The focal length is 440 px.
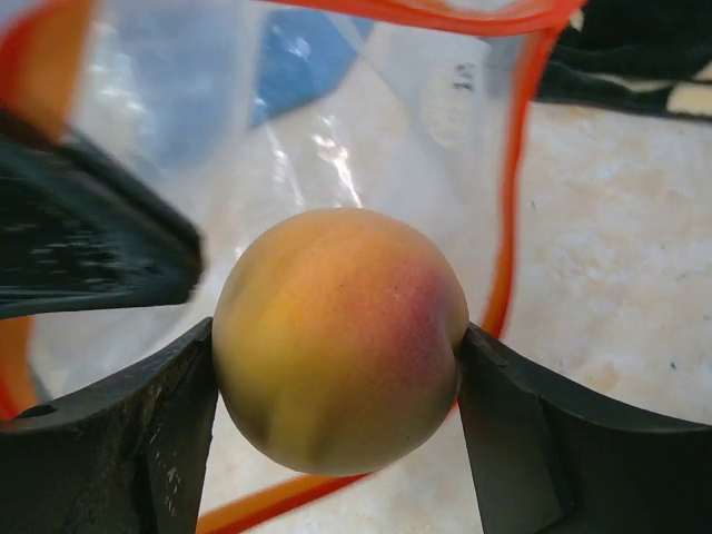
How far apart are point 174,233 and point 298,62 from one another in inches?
16.64

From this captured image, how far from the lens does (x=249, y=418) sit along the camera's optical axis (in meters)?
0.11

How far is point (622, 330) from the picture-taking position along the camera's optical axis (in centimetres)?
26.1

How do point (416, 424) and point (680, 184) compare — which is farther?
point (680, 184)

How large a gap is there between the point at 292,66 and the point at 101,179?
16.75 inches

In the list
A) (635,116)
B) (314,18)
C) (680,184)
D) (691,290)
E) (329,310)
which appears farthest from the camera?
(314,18)

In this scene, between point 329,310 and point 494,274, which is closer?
point 329,310

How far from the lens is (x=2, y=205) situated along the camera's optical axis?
0.07m

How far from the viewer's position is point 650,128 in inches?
12.11

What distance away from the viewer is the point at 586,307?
10.77 inches

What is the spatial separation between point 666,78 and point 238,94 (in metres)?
0.38

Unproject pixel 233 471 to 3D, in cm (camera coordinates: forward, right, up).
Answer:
(30.3, -8.6, -14.0)

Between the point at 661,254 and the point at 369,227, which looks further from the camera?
the point at 661,254

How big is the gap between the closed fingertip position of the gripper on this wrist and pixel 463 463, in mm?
161

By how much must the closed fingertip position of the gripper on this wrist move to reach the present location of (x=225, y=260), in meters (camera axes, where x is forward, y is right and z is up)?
(0.234, -0.111, 0.029)

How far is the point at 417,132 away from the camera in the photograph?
373mm

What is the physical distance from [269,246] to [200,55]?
0.47 meters

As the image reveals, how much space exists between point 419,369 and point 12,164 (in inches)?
3.59

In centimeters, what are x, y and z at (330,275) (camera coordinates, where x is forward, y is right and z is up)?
(10.9, -0.6, -0.1)

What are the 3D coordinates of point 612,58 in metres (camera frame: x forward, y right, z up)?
(0.308, 0.183, 0.152)

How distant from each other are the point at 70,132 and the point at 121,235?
0.02 metres

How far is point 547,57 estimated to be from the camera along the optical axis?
34.3cm

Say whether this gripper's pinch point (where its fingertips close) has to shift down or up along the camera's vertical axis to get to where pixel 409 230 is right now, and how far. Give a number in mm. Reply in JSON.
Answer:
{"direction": "up", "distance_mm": 32}

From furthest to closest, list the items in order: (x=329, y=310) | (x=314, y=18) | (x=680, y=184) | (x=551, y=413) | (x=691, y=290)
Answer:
(x=314, y=18), (x=680, y=184), (x=691, y=290), (x=329, y=310), (x=551, y=413)

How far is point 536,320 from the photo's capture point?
0.28 metres

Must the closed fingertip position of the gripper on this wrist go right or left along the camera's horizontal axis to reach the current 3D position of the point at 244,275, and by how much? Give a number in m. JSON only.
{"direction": "left", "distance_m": 0.026}

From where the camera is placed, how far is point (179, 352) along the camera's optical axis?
0.359 ft
